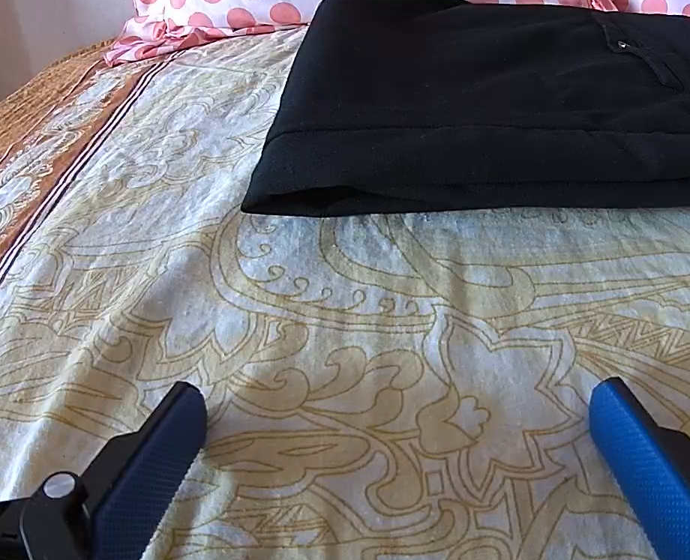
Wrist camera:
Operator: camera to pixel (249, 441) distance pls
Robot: That's 11.2 centimeters.
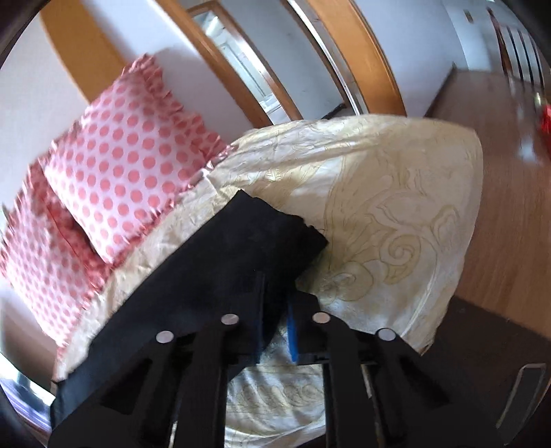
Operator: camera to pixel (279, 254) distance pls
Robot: That's 13.8 centimeters.
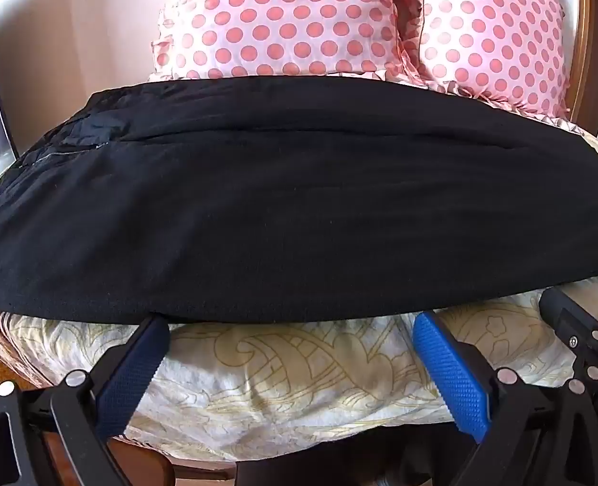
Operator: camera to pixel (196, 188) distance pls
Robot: That's 18.1 centimeters.
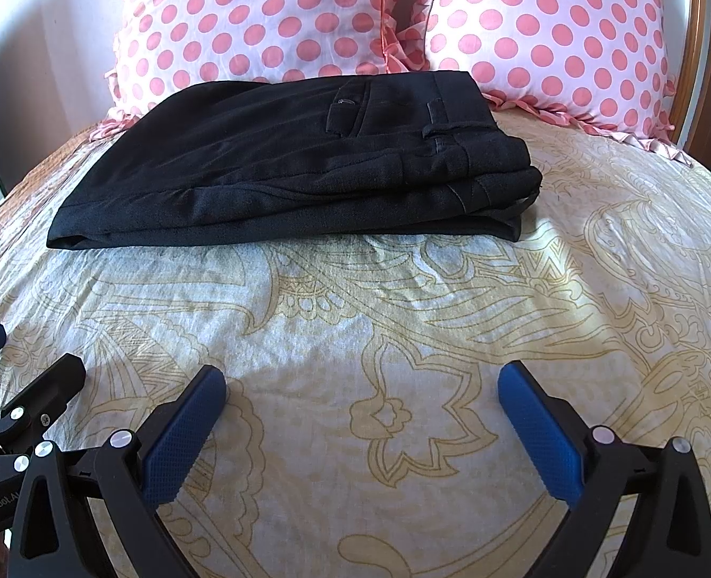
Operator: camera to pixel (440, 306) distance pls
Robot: That's 13.7 centimeters.
